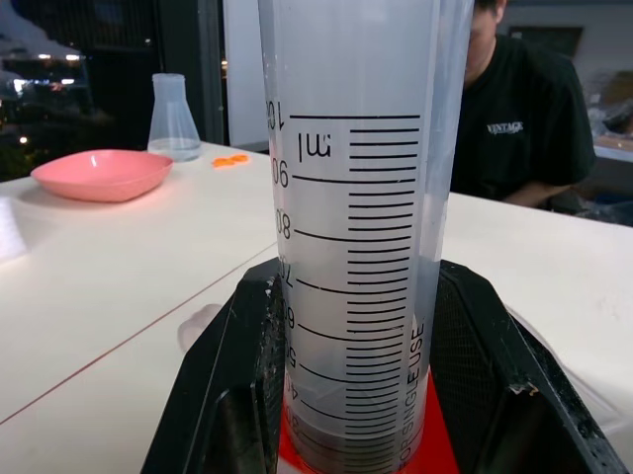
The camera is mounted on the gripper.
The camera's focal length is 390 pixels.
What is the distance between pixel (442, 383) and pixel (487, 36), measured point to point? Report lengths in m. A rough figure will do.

0.87 meters

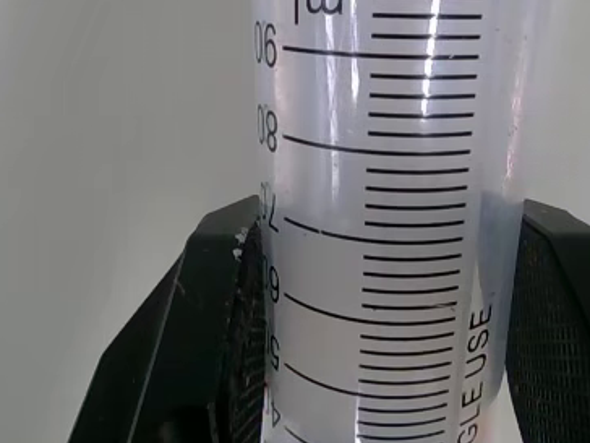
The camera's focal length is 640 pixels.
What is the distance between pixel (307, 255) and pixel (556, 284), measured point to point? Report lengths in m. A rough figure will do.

0.03 meters

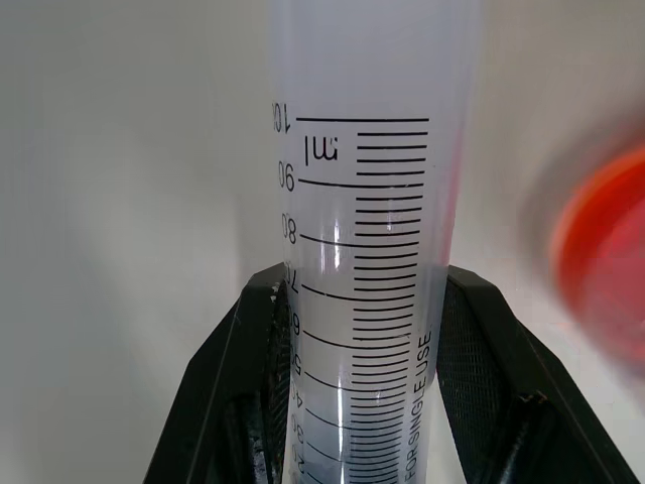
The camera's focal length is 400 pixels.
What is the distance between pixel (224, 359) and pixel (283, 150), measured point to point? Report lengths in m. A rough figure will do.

0.04 meters

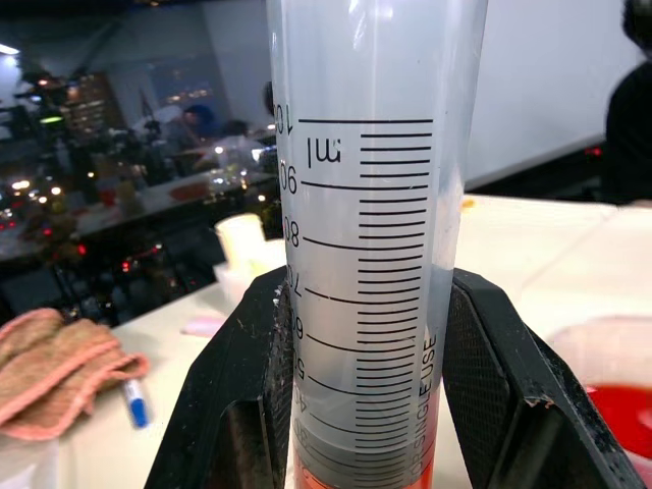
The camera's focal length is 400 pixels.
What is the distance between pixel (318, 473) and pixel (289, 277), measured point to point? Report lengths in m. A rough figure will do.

0.05 meters

